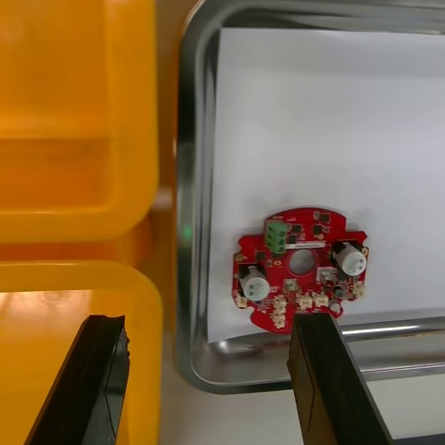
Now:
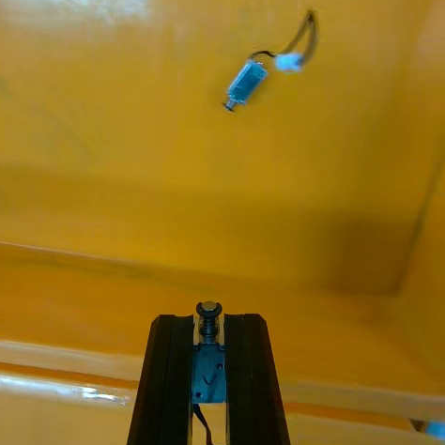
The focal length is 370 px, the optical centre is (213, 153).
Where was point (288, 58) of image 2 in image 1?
out of view
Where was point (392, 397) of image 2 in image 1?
[31, 217]
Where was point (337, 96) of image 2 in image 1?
out of view
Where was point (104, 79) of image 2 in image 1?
out of view
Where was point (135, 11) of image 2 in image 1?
out of view
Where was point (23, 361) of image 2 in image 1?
out of view
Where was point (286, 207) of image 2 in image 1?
out of view
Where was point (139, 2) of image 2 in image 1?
out of view
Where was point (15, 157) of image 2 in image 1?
out of view
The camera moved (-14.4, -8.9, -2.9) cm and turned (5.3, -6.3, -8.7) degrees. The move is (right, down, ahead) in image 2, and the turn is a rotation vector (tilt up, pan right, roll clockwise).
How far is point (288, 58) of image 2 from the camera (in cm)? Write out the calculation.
In image 1: out of view, so can't triangulate
Estimated depth ≈ 19.2 cm
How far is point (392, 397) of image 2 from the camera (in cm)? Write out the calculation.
In image 1: (31, 217)
Lens distortion: small
With the camera's turn undone = (31, 217) rotated by (-5.3, 6.3, 8.7) degrees = (67, 224)
Shift in x = 67 − 392 = -325 px
Pixels from centre = 67 − 213 = -146 px
Depth = (focal length × move right − pixels from centre × move ahead) / shift = (370 × (-14.4) − (-146) × (-2.9)) / (-325) = (-5328 − 423.4) / (-325) = -5751.4 / (-325) = 17.7 cm
